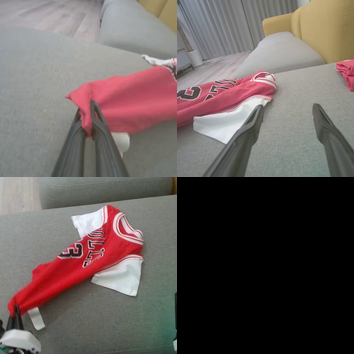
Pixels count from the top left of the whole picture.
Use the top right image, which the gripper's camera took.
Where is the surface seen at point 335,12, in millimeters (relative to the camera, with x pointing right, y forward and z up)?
(309, 511, 337)

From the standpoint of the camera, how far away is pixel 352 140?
15.6 cm

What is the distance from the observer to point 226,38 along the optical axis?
12.359ft

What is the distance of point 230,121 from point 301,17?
1505 millimetres

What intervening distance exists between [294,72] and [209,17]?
391.7 centimetres

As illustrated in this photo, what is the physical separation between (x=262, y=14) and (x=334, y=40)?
3.373 m

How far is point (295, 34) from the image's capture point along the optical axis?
1849 mm

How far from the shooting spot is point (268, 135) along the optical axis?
209 mm

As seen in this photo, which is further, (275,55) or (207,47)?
(207,47)

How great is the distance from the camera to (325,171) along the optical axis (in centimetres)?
13.7

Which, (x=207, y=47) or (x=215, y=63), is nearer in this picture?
(x=215, y=63)

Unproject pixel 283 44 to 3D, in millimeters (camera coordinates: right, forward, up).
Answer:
(164, 1108, 390)

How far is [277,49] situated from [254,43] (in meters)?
3.035

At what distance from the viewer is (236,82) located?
377 mm

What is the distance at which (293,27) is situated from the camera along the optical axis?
2059 millimetres

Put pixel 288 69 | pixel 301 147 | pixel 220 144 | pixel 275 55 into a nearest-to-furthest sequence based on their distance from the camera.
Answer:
pixel 301 147 → pixel 220 144 → pixel 288 69 → pixel 275 55

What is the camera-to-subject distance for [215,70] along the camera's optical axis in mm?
2496

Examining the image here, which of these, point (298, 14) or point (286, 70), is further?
point (298, 14)

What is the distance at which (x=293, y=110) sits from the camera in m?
0.242

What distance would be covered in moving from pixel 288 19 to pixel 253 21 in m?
1.301

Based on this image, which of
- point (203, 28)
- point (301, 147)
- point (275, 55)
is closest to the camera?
point (301, 147)

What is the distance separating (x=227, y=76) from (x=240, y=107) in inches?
71.75

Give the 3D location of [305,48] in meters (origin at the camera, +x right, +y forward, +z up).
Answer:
(0.283, 0.840, 0.283)
